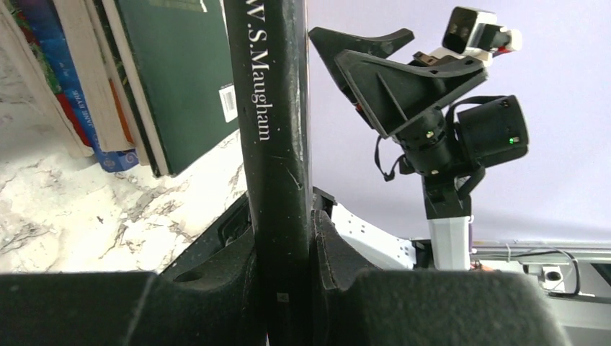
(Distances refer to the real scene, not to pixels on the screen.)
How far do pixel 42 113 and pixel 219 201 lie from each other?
26.4cm

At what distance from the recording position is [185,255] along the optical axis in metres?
0.396

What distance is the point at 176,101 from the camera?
22.8cm

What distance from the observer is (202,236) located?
1.421ft

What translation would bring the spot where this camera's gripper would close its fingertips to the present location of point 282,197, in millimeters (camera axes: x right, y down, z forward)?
(0, -13, -64)

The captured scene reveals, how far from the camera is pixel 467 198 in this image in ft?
1.298

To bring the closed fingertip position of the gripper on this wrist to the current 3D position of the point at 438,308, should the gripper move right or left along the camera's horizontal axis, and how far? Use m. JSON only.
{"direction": "right", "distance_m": 0.021}

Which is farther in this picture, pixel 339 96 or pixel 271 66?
pixel 339 96

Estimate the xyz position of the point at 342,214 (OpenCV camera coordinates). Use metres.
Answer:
(0.058, 0.064, 0.536)

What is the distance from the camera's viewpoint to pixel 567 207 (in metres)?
0.705

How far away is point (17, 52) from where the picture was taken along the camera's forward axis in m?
0.218

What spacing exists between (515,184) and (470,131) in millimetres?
492

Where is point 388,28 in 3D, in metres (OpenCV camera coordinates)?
(0.174, -0.323, 0.675)

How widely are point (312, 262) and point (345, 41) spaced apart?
29.4cm

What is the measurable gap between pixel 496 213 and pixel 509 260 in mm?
113

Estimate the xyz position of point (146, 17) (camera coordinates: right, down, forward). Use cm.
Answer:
(-10.5, -10.3, 20.0)

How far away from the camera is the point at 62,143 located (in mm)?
256

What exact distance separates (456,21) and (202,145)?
282 millimetres

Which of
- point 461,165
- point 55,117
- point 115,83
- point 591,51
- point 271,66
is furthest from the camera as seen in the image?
point 591,51

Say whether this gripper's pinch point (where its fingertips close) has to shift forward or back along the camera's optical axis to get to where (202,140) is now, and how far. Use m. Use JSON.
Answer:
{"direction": "forward", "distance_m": 0.112}

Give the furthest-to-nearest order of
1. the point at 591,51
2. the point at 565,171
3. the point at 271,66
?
the point at 565,171
the point at 591,51
the point at 271,66

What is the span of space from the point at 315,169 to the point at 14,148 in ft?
2.151

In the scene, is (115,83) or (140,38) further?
(115,83)

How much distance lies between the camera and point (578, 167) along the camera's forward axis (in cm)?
66.5

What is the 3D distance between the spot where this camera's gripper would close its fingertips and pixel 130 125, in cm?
16.5

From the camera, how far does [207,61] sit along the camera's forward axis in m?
0.275

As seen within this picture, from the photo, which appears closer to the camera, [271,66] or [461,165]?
[271,66]
